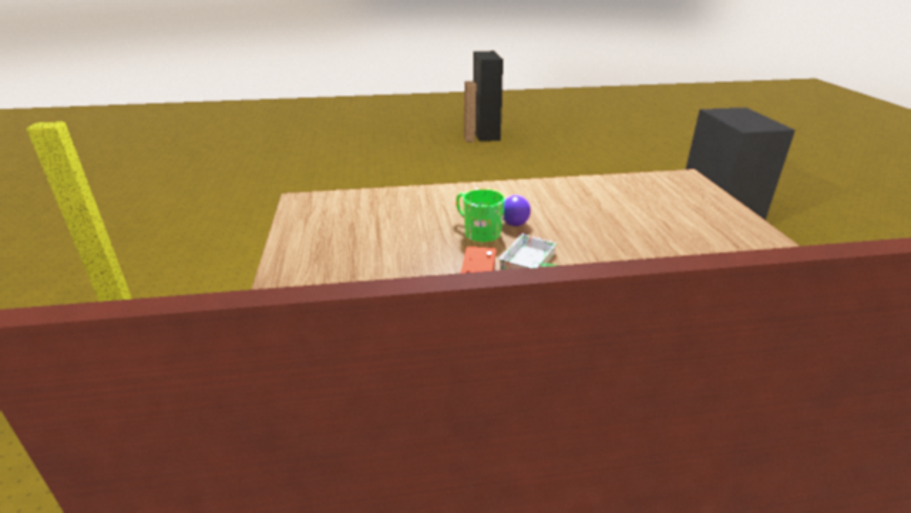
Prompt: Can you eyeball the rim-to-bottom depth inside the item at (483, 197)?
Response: ~3.1 in

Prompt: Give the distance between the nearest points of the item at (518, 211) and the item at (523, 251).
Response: ~2.0 in

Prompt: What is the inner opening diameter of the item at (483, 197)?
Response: ~3.2 in

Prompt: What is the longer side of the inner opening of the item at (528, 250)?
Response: ~4.0 in

